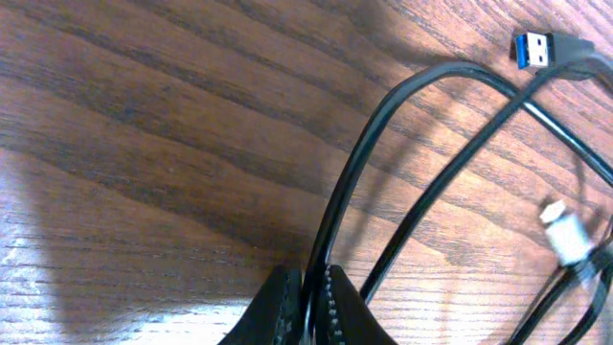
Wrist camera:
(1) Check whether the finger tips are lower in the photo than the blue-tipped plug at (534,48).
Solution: yes
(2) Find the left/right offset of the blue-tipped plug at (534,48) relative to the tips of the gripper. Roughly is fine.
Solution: right 9 centimeters
